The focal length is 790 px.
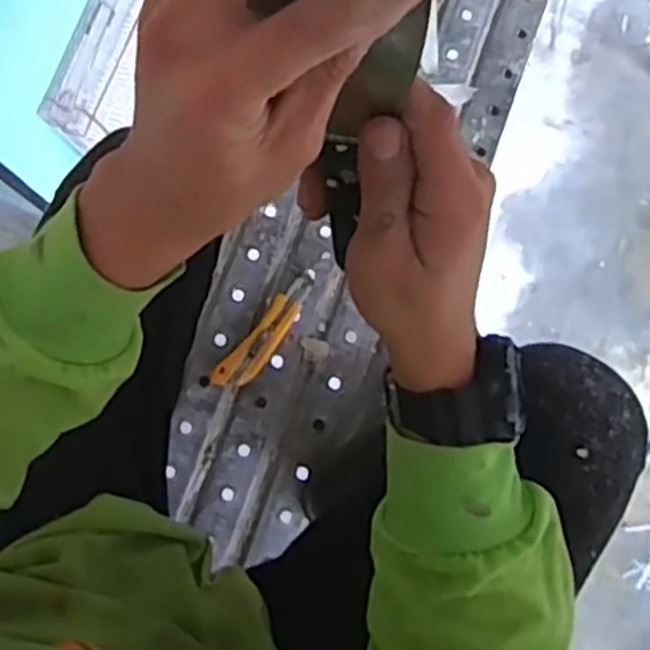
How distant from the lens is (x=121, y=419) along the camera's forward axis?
541 millimetres

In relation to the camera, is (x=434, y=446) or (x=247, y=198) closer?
(x=247, y=198)

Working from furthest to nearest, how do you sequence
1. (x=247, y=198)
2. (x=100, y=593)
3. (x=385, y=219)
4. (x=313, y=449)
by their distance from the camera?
1. (x=313, y=449)
2. (x=100, y=593)
3. (x=385, y=219)
4. (x=247, y=198)

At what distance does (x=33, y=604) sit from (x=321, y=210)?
12.13 inches

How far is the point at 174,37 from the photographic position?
233 millimetres

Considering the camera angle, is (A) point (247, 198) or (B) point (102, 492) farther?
(B) point (102, 492)

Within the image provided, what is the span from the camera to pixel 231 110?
23.4 centimetres

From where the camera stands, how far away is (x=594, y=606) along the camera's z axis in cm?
241.7

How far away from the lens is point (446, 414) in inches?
14.52

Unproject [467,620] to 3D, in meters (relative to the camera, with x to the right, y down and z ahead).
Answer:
(0.064, 0.133, 0.386)

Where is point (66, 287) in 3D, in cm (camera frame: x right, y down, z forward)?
(-10.6, -1.5, 31.6)

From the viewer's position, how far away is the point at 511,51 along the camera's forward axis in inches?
36.34

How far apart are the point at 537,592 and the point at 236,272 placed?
54.8 centimetres

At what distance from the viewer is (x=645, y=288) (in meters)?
2.45

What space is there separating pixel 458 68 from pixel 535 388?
596 mm

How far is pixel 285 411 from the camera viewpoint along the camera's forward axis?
888 millimetres

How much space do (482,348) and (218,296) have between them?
0.54 metres

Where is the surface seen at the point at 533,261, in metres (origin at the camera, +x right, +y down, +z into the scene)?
(0.623, -0.195, 2.427)

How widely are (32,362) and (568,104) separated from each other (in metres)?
2.44

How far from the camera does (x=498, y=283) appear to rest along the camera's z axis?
7.813ft

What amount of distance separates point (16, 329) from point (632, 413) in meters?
0.32

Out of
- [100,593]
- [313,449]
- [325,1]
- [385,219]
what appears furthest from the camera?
[313,449]

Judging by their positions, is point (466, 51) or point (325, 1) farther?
point (466, 51)
